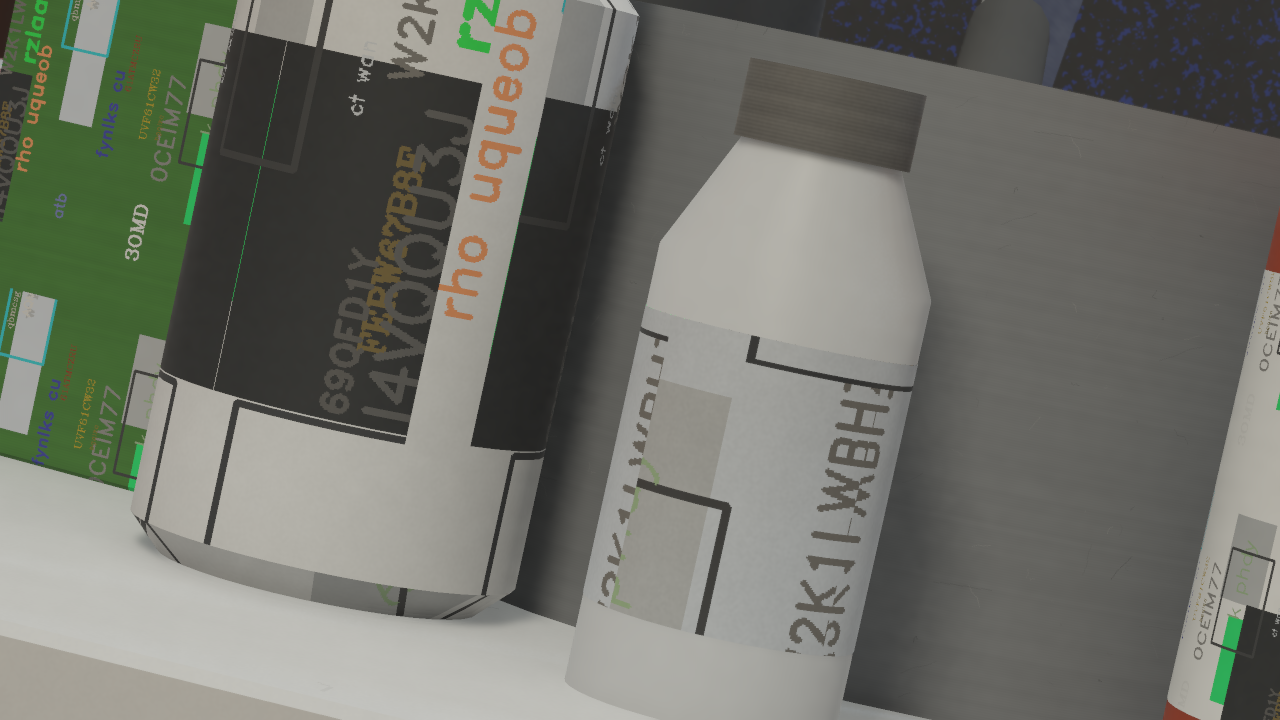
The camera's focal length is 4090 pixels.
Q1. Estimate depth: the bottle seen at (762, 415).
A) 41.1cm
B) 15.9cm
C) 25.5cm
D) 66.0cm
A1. D

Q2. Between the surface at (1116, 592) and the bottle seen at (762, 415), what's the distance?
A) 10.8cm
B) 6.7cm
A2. A

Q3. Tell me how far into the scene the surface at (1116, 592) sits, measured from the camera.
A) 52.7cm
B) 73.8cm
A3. B

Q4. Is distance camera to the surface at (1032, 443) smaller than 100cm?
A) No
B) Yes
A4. B

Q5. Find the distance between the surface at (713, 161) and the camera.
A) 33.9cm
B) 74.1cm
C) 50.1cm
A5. B

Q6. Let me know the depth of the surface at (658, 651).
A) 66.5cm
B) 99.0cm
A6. A

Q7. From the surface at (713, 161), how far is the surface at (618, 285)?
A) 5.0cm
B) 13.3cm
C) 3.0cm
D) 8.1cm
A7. C

